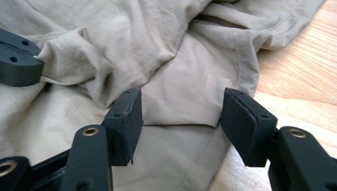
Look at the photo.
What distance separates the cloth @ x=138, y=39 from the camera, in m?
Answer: about 0.120 meters
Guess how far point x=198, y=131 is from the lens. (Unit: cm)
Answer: about 10.3 centimeters
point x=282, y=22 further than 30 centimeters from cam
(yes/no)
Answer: no
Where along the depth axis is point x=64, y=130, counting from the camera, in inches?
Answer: about 4.0 inches
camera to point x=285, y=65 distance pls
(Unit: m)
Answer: about 0.132 meters
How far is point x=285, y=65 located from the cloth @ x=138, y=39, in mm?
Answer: about 113 millimeters
